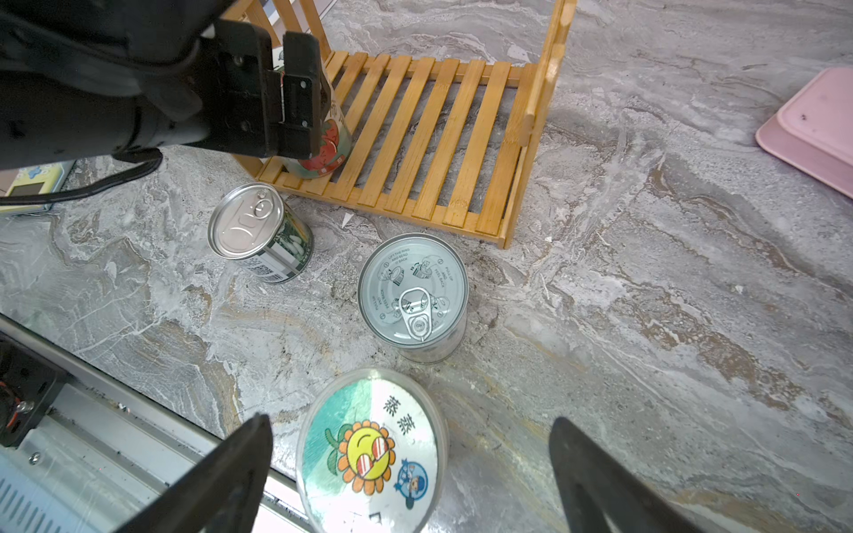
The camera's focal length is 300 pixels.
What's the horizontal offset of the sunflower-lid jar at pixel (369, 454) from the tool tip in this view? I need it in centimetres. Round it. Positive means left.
2
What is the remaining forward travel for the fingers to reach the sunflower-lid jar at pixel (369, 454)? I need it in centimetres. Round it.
4
